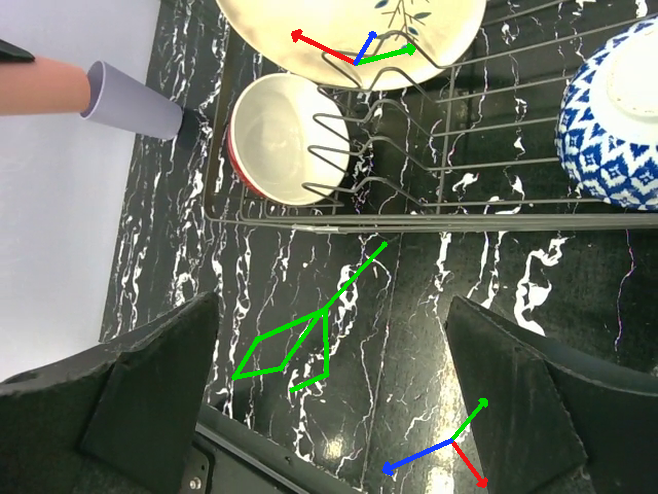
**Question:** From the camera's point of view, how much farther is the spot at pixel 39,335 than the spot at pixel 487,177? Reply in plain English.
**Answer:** The gap is 34.3 centimeters.

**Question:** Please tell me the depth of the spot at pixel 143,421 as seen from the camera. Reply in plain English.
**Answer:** About 9.2 centimeters.

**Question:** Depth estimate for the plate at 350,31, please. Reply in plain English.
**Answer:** Roughly 33.1 centimeters.

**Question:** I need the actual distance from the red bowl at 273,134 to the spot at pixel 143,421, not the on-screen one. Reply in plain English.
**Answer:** Looks like 31.6 centimeters.

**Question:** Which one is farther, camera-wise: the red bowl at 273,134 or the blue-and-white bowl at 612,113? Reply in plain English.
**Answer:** The red bowl sits farther back.

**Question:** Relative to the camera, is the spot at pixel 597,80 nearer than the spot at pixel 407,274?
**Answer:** Yes.

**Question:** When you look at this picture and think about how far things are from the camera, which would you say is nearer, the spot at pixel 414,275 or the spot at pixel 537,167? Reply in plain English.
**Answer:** That's the spot at pixel 537,167.

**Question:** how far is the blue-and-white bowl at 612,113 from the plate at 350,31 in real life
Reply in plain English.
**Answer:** Just about 20.8 centimeters.

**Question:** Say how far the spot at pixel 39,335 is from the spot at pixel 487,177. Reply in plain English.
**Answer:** They're about 73.9 centimeters apart.

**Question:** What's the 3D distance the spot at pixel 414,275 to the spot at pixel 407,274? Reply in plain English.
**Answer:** approx 0.8 centimeters

